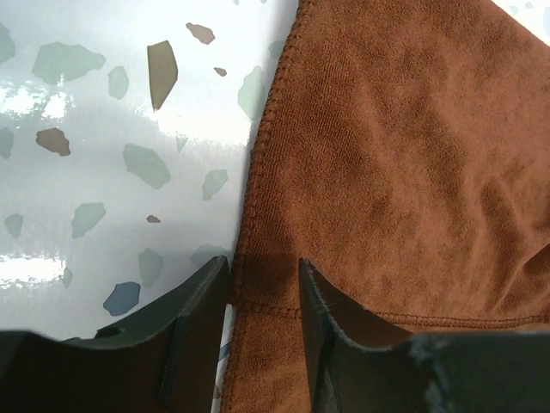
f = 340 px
Q1. The point at (23, 141) is how far from the camera? Tell me briefly.
A1. Roughly 11.4cm.

Q2. Give me the range from the camera to the point at (465, 188). Tell me briefly.
A2. 20.1cm, roughly.

Q3. How far off is the point at (499, 157) from whoever took this picture? Answer in a sentence.
A3. The point at (499, 157) sits about 20.8cm away.

Q4. Less than 20cm from the camera: is that where the point at (58, 319) is? True or false?
A4. true

